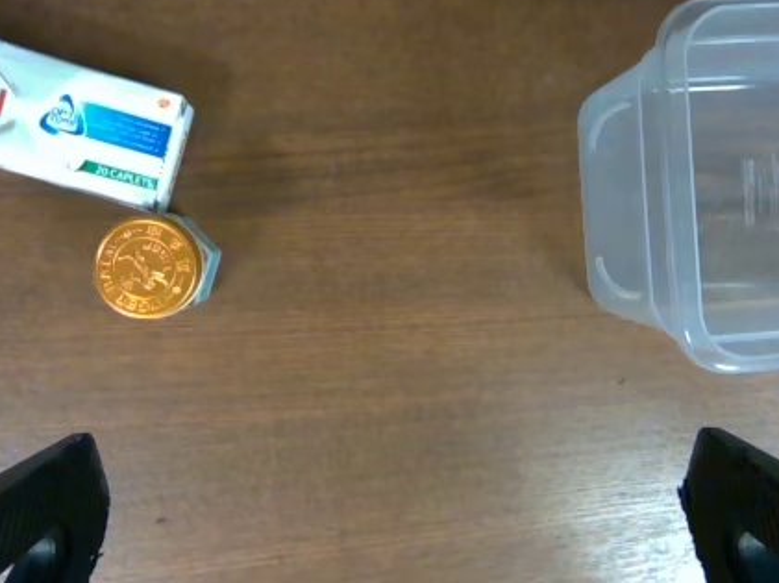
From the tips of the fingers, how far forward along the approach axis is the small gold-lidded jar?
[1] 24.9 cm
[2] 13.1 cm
2

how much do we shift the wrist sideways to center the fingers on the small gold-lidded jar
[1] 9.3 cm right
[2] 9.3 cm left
2

